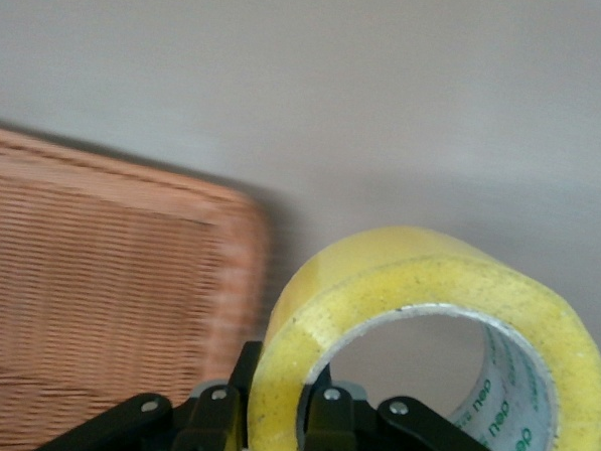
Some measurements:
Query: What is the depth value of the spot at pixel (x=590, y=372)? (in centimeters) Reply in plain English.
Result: Close to 11.3 cm.
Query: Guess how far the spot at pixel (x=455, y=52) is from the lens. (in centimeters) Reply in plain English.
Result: I'd say 30.7 cm.
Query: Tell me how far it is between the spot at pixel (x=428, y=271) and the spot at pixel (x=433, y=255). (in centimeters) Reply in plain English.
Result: It's about 0.5 cm.
